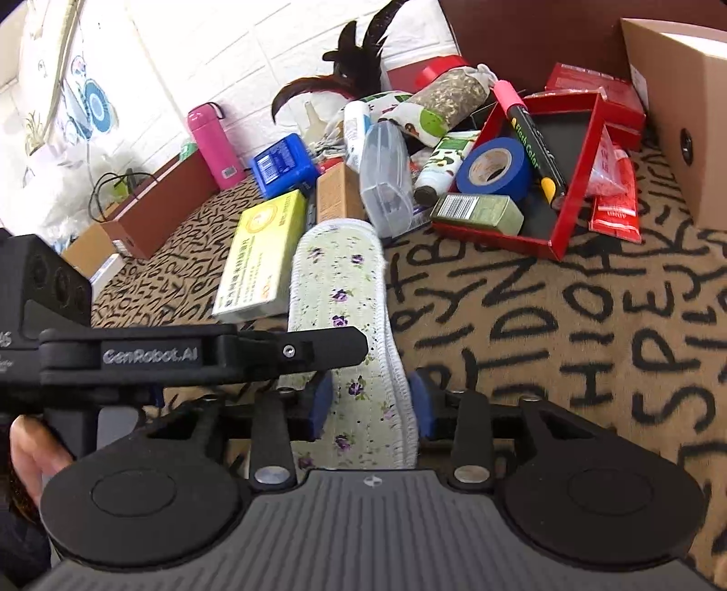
Relative to the camera, the point at (415,235) sits at a depth of 0.260 metres.
Of the point at (299,350) and the point at (275,415), the camera is farther from the point at (299,350).
From the lens, the point at (346,147) is about 0.316 metres away.
The point at (529,533) has a depth from the camera of 0.039 metres.
